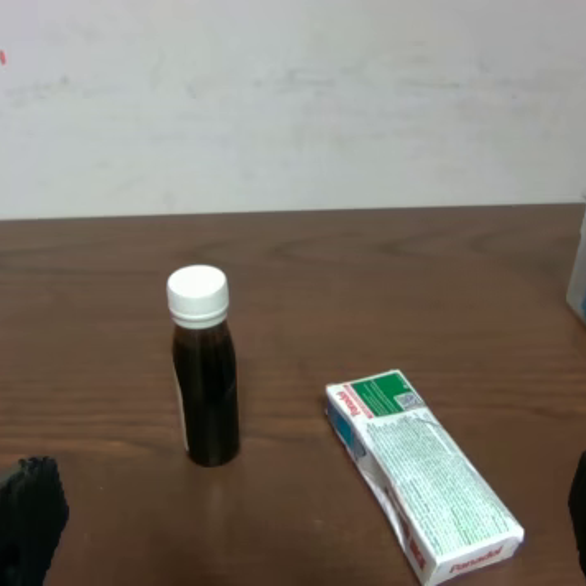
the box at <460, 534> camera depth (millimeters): 240
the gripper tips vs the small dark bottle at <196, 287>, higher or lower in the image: lower
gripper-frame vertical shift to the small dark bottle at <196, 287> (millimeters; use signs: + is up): -40
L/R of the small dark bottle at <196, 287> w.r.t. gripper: left
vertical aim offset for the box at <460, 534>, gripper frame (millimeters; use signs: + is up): -133
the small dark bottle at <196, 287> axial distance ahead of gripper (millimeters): 162
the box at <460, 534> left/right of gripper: right
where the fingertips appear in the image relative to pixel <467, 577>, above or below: above
